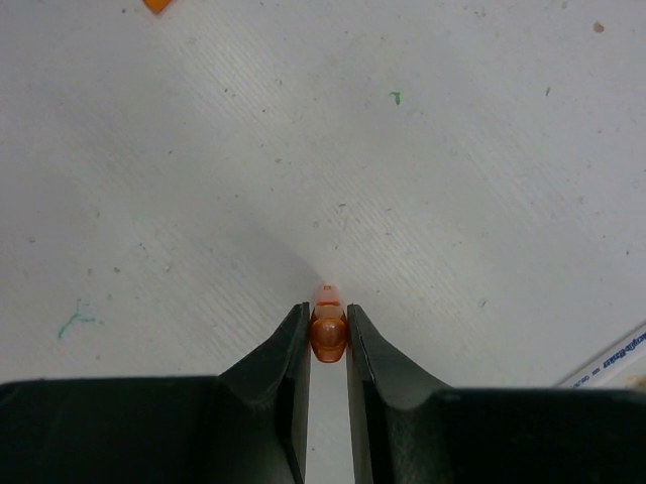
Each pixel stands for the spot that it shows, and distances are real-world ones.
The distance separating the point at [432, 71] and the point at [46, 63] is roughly 21.6 cm.
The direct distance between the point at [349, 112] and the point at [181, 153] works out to 9.8 cm.
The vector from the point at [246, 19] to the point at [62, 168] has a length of 13.4 cm.
